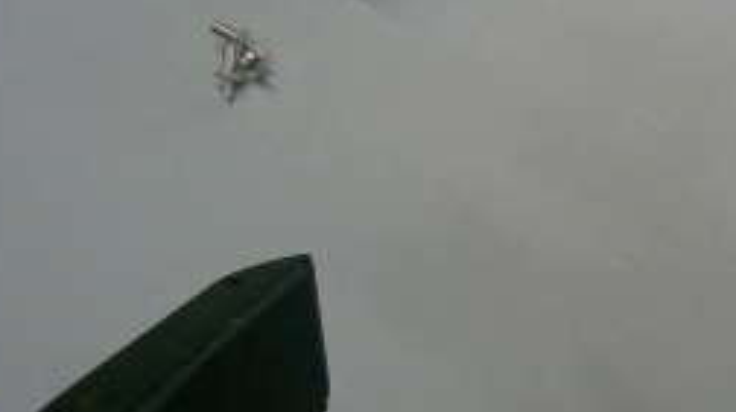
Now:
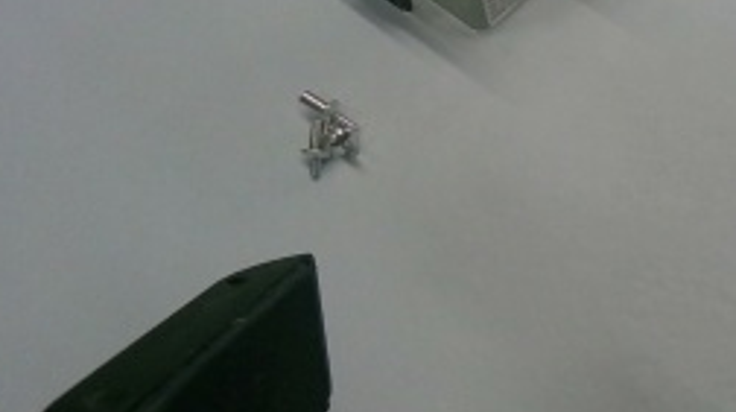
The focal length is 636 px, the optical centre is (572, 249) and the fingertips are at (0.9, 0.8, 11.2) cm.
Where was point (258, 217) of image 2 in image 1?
[174, 138]
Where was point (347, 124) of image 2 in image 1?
[258, 50]
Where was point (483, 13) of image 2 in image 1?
out of view
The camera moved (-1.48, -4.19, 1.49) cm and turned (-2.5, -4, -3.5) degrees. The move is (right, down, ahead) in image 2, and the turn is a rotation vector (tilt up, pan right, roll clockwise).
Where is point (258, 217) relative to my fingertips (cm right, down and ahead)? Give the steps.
In image 1: (174, 138)
Lens distortion: small
Without the rotation = (174, 138) rotated by (2.5, 4, 3.5) degrees = (238, 92)
Parallax in y = 92 - 217 = -125 px
Pixels from centre = 92 - 249 = -157 px
Depth = (focal length * move down - pixels from centre * move ahead) / parallax = (636 * (-4.19) - (-157) * 1.49) / (-125) = (-2664.84 - (-233.93)) / (-125) = -2430.91 / (-125) = 19.4 cm
Right of the camera = (x - centre x) * depth / focal length = (258 - 572) * 19.4 / 636 = -9.6 cm
Down from the camera = (y - centre y) * depth / focal length = (217 - 249) * 19.4 / 636 = -1.0 cm
From the fingertips = (right, down, depth) - fingertips = (-9.6, -1.0, 19.4) - (0.9, 0.8, 11.2) = (-10.5, -1.8, 8.2) cm
Would the fingertips close on that exact spot? no
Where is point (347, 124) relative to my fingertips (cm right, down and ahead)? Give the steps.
In image 1: (258, 50)
Lens distortion: small
Without the rotation = (258, 50) rotated by (2.5, 4, 3.5) degrees = (320, 8)
Parallax in y = 8 - 124 = -116 px
Pixels from centre = 8 - 249 = -241 px
Depth = (focal length * move down - pixels from centre * move ahead) / parallax = (636 * (-4.19) - (-241) * 1.49) / (-116) = (-2664.84 - (-359.09)) / (-116) = -2305.75 / (-116) = 19.9 cm
Right of the camera = (x - centre x) * depth / focal length = (347 - 572) * 19.9 / 636 = -7.0 cm
Down from the camera = (y - centre y) * depth / focal length = (124 - 249) * 19.9 / 636 = -3.9 cm
From the fingertips = (right, down, depth) - fingertips = (-7.0, -3.9, 19.9) - (0.9, 0.8, 11.2) = (-7.9, -4.7, 8.7) cm
Would the fingertips close on that exact spot? no
